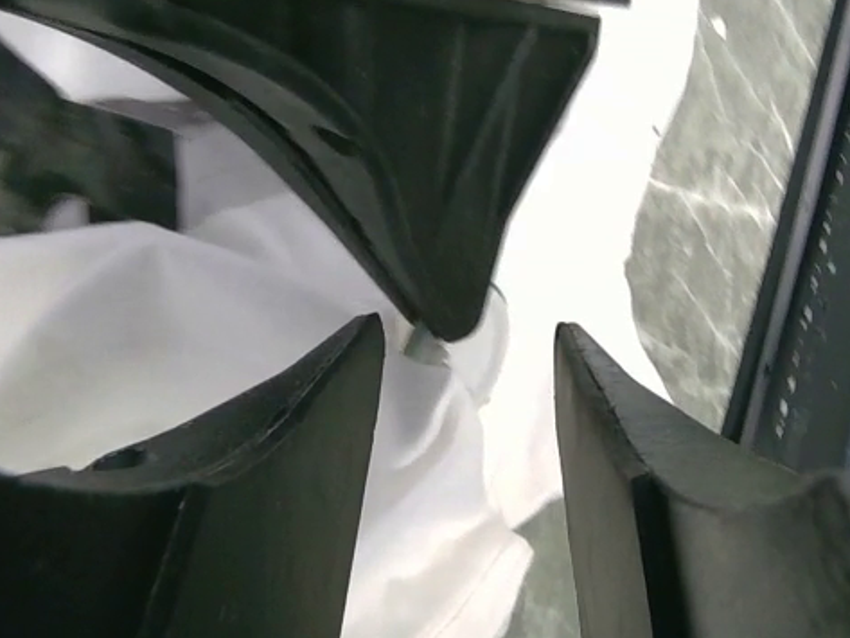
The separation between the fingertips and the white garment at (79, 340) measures 104 mm.
